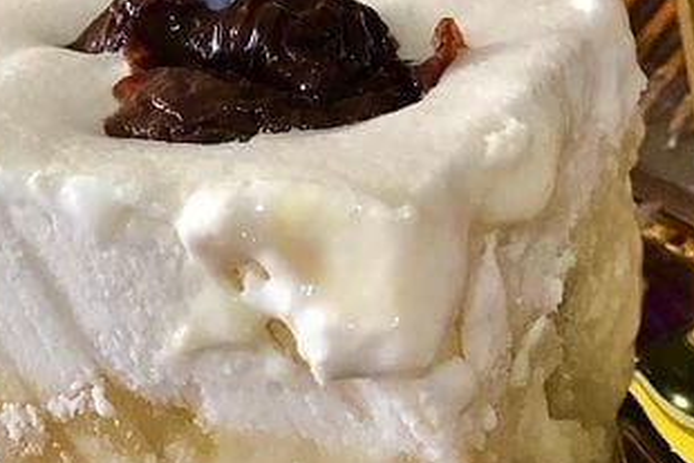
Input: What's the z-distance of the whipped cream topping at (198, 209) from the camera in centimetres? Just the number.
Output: 24.0
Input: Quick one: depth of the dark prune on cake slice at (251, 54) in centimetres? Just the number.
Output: 25.7
